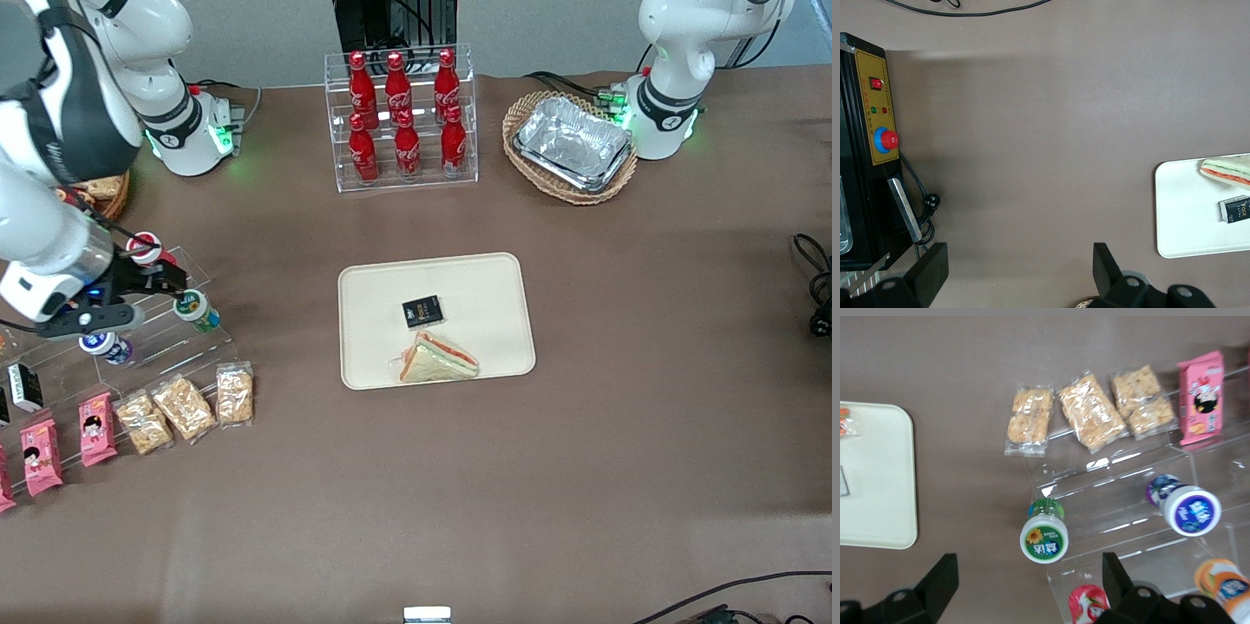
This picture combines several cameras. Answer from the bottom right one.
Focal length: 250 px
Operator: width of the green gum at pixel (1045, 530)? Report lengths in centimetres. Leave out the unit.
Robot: 5.2
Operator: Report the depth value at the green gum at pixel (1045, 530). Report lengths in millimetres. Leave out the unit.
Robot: 276
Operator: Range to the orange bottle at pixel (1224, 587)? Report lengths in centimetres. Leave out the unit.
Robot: 26.1
